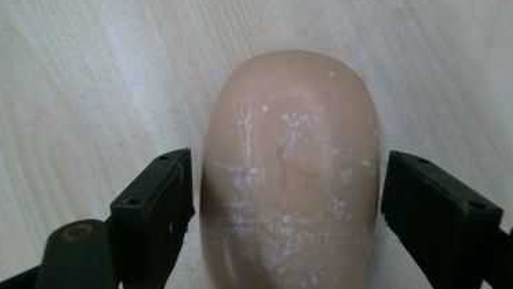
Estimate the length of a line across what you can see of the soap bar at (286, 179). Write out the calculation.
Physical span ≈ 4.7 cm
Edge pixels: (203, 177), (377, 182)
Apparent span = √((377 - 203)² + (182 - 177)²) = 174 px
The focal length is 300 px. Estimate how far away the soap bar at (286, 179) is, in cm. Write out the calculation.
Distance = focal length × physical span / apparent span = 300 × 4.7 / 174 = 8.1 cm
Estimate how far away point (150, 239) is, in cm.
6.6
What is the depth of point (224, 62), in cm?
11.3
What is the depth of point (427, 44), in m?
0.111
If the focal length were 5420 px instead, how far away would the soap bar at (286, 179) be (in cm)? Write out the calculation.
Distance = focal length × physical span / apparent span = 5420 × 4.7 / 174 = 146.4 cm
